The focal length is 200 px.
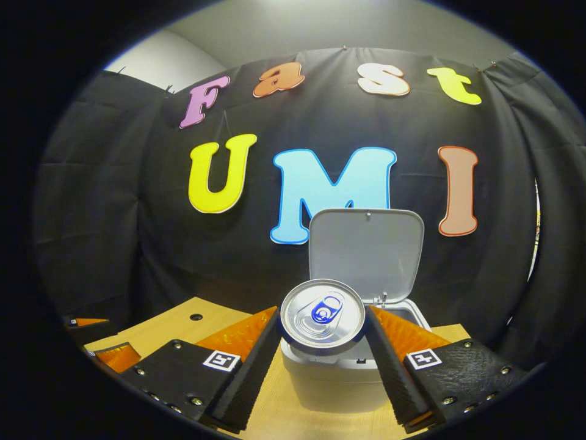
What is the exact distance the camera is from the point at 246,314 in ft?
2.219

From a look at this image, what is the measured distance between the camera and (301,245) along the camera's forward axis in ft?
1.784

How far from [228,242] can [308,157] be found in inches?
15.79

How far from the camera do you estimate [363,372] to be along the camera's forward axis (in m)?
0.144

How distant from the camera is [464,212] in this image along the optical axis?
15.70 inches

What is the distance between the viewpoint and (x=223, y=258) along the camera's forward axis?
2.129 ft

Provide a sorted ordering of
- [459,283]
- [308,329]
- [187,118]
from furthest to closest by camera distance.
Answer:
[187,118] → [459,283] → [308,329]

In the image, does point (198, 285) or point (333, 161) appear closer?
point (333, 161)

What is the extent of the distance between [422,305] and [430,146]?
55.8cm

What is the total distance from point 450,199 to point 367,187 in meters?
0.248

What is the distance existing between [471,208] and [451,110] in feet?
1.249

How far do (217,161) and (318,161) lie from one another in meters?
0.366

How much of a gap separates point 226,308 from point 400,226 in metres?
0.753

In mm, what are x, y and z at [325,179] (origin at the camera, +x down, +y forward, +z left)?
(-123, 503, -84)

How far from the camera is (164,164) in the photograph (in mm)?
735

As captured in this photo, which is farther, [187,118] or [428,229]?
[187,118]

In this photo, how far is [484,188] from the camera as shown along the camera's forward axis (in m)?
0.369

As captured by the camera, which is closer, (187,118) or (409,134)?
(409,134)

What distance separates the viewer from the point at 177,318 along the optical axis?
56.3 centimetres

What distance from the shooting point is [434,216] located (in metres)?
0.428

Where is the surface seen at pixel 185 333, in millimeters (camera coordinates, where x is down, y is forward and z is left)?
(417, 476, 387)

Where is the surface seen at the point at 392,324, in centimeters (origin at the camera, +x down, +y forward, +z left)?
(7.8, 9.8, -6.2)

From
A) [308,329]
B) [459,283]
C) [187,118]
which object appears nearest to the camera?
[308,329]
